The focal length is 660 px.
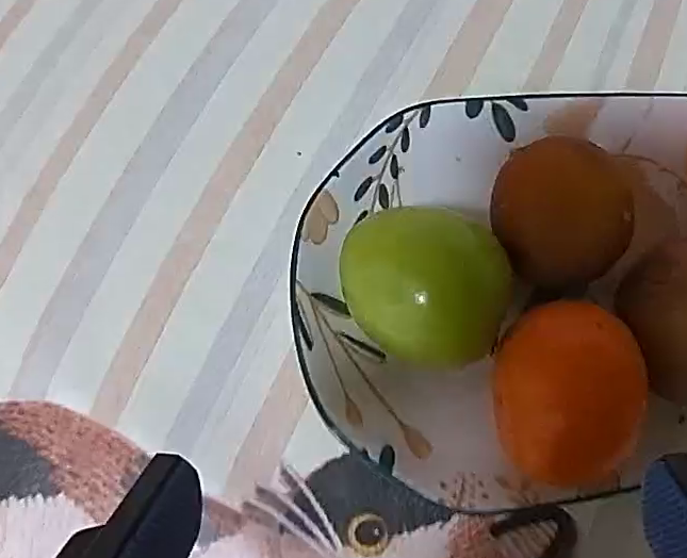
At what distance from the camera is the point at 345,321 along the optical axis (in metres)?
0.24

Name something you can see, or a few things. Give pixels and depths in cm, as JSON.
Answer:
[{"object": "striped worktop", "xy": [93, 113], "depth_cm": 28.2}]

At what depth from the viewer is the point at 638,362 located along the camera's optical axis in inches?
7.50

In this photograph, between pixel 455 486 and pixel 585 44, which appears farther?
pixel 585 44

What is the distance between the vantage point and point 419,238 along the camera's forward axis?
0.685 ft

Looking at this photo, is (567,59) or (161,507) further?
(567,59)

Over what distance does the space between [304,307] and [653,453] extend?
14.6 cm

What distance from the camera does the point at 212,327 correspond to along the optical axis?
0.848 feet

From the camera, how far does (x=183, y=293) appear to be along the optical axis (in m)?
0.26

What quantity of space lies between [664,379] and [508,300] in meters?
0.06

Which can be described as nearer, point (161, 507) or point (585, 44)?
point (161, 507)

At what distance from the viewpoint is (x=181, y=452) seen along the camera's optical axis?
246mm

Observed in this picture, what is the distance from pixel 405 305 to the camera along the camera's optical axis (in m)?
0.20

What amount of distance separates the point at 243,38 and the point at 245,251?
10.3 cm

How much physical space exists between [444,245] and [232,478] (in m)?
0.12

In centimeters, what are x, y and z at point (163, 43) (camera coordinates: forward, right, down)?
(28.9, -8.8, -11.1)

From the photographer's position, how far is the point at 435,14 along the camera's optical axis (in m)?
0.29

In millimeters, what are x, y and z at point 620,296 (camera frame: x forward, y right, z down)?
(218, 98, 6)
